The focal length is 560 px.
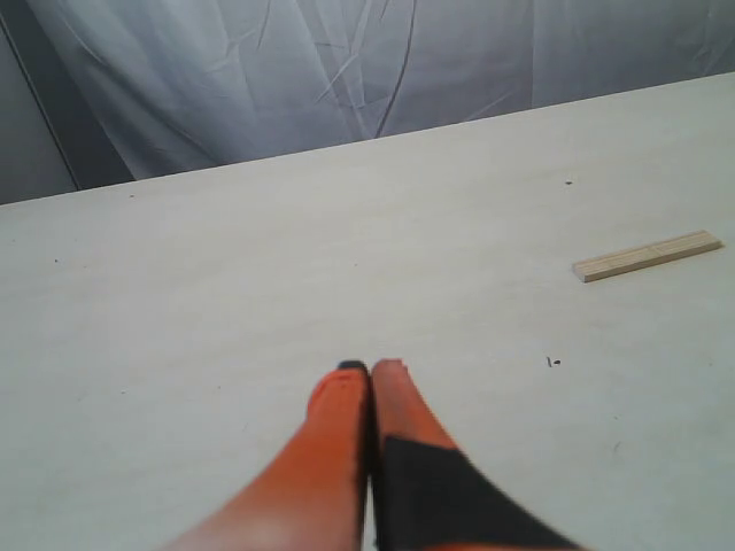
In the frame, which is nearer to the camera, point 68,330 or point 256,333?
point 256,333

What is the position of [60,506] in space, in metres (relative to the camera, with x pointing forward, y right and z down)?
(0.312, -0.167, 0.141)

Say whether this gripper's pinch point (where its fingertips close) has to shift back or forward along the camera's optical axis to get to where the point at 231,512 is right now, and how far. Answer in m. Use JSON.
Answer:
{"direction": "back", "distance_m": 0.054}

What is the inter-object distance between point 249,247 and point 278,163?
0.579ft

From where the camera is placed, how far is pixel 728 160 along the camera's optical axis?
537 millimetres

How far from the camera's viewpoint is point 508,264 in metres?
0.441

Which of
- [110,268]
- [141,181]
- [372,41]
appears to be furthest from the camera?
[372,41]

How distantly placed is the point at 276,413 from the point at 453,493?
292mm

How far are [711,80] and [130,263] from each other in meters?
0.702

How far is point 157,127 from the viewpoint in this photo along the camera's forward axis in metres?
0.870

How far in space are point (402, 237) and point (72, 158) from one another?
0.747m

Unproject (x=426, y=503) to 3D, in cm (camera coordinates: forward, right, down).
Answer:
(6.8, 0.7, 3.0)

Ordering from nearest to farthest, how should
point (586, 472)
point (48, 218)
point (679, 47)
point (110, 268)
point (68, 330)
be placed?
point (586, 472) → point (68, 330) → point (110, 268) → point (48, 218) → point (679, 47)

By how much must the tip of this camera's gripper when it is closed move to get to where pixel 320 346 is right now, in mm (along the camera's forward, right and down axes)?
(272, -32, 35)

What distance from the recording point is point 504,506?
6.8 centimetres

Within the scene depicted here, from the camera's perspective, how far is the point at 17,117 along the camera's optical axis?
0.887 metres

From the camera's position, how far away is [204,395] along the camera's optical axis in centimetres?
36.7

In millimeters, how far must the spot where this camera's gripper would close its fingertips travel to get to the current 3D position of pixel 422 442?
37

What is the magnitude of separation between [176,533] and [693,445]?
26.9 cm

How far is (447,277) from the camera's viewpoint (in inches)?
17.27

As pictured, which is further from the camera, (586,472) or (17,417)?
(17,417)

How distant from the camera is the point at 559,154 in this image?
1.933 ft

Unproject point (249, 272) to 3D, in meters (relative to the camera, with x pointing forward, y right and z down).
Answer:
(0.477, -0.098, 0.019)

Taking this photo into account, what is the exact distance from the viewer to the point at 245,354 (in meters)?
0.395

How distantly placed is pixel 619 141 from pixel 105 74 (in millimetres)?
682

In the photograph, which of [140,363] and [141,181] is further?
[141,181]

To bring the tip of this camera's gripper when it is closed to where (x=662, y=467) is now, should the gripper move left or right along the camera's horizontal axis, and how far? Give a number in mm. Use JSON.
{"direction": "right", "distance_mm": 148}
